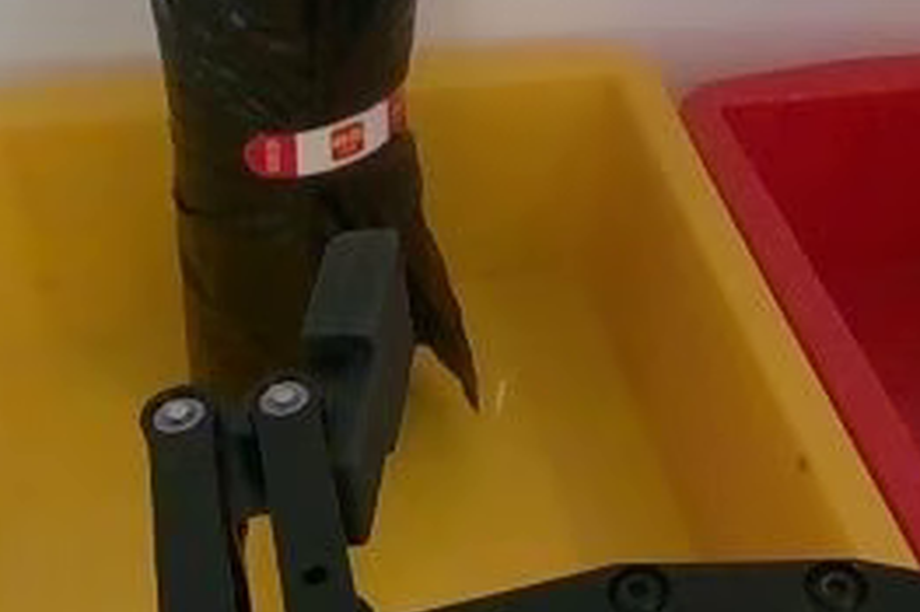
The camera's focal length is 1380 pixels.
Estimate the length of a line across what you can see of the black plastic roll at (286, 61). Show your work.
Real size ≈ 4.6 cm
Endpoints: (166, 75), (409, 48)
Size in the image = √((409 - 166)² + (75 - 48)²) = 244 px
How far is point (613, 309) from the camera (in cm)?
37.5
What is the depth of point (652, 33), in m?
0.36
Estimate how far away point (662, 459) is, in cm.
34.7
